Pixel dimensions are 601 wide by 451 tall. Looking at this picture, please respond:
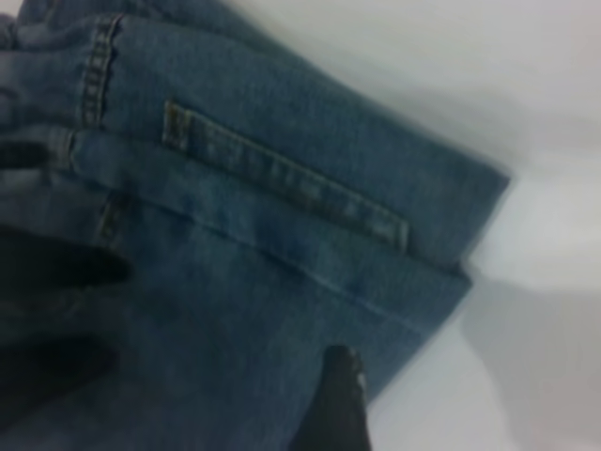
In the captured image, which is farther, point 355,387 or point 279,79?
point 279,79

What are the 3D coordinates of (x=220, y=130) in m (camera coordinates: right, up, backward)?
(-0.034, 0.045, -0.257)

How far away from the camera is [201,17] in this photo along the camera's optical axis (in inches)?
10.54

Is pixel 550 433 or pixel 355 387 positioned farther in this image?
pixel 550 433

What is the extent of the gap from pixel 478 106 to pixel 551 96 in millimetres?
25

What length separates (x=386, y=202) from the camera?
22.9 centimetres

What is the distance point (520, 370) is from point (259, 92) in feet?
0.505

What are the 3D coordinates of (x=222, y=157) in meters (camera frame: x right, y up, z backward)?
(-0.033, 0.033, -0.257)

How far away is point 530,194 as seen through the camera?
8.26 inches

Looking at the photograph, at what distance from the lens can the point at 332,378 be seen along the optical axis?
0.358 feet

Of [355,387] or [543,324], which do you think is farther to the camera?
[543,324]

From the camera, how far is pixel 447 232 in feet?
0.729

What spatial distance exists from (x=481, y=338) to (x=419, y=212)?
53 millimetres

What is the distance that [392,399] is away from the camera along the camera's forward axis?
23.8 cm

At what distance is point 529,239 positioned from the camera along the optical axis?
210 mm

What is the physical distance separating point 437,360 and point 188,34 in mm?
182

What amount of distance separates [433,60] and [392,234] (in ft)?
0.229

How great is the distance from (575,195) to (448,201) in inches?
1.72

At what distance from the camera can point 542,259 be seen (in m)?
0.208

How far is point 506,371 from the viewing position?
0.699ft

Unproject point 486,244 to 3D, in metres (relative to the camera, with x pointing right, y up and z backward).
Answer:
(0.073, -0.005, -0.218)
